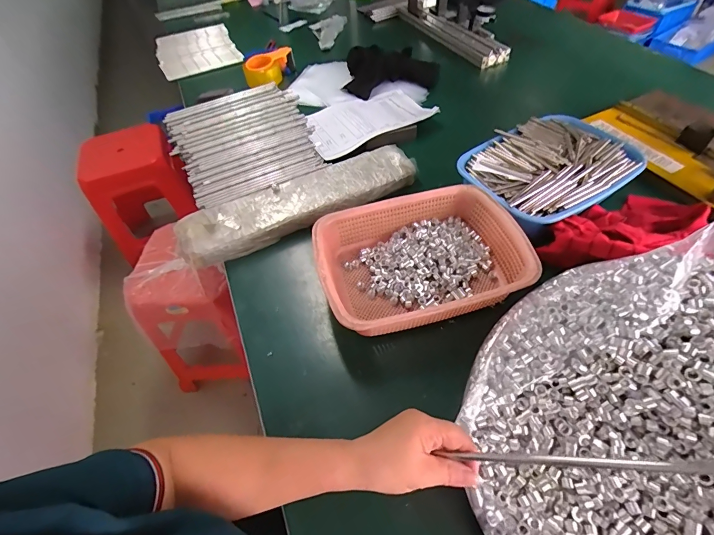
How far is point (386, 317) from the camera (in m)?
0.511
